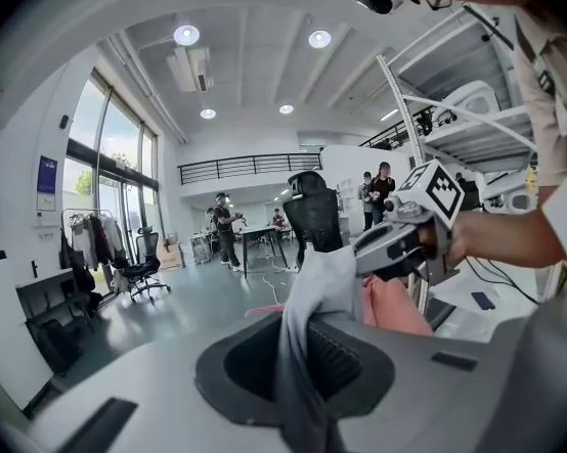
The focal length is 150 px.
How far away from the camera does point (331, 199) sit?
37.71 inches

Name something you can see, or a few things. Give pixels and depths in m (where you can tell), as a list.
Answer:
- pink seat [393, 304]: 0.479 m
- cloth [312, 300]

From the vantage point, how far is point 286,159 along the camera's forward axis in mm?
5750

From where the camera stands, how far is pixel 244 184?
5.493 metres

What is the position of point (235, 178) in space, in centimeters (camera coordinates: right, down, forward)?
(-173.5, -176.6, 542.2)

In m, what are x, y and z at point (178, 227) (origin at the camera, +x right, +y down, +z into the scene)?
(-3.438, 0.012, 4.534)

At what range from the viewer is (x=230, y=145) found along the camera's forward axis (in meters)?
5.227

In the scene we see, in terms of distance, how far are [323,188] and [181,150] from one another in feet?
20.400

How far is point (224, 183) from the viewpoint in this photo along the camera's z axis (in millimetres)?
5344

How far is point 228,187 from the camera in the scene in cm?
537.7

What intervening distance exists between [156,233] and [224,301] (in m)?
1.758

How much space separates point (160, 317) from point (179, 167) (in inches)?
209.91

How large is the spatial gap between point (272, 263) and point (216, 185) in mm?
3850

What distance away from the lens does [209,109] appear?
13.692ft

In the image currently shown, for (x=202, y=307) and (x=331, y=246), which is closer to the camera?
(x=331, y=246)

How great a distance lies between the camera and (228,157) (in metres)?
5.267

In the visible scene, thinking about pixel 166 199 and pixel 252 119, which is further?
pixel 252 119

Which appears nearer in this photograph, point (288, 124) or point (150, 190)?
point (150, 190)
